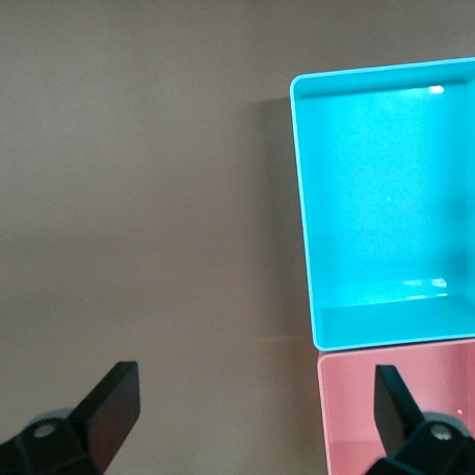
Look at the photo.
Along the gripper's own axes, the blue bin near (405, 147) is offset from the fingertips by 6.7 inches right, 4.8 inches up and 15.1 inches forward.
